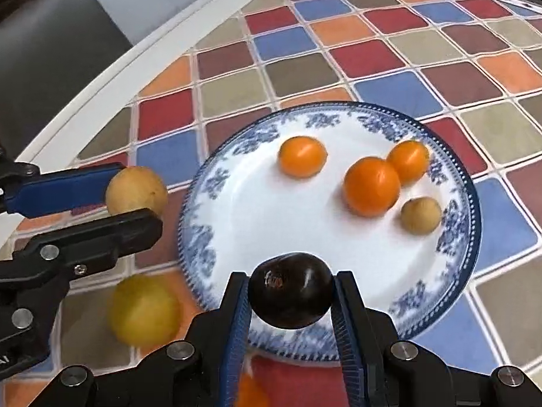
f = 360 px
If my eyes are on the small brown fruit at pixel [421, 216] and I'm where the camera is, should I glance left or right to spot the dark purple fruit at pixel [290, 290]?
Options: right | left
left
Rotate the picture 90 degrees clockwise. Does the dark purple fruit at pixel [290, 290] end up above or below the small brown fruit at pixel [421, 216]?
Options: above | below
above
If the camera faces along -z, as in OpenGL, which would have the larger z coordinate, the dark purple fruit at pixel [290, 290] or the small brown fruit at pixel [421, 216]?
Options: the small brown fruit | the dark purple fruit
the dark purple fruit
